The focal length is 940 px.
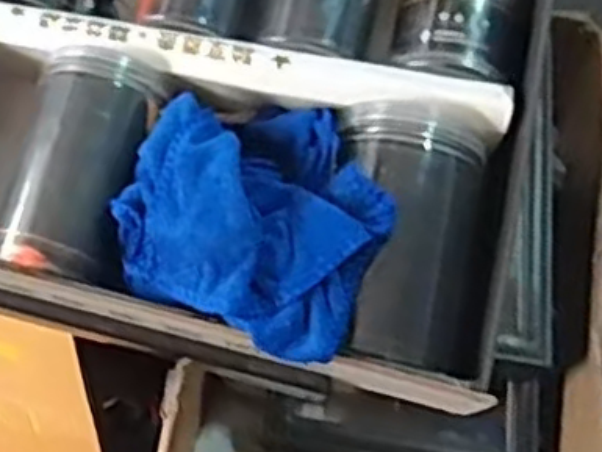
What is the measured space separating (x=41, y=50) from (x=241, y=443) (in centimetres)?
58.2

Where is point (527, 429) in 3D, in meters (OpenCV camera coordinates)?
(0.195, 0.179, 0.937)

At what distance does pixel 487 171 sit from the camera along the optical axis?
0.47 meters

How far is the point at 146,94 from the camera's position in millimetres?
483

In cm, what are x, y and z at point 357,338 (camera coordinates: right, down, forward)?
(2.2, 5.0, 45.0)

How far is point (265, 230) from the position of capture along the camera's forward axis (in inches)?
16.93

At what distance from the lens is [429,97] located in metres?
0.47

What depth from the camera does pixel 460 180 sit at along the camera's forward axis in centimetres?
46.1

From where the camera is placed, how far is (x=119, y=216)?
0.45 meters

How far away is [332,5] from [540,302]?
1.569 ft

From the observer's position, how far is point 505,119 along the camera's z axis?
46.8 centimetres

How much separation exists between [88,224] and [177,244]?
0.06m

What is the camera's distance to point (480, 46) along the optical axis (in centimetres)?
48.3

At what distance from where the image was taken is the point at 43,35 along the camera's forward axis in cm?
48.1

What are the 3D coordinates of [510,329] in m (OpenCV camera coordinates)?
(0.172, 0.084, 0.878)

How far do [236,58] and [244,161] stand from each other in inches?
2.09
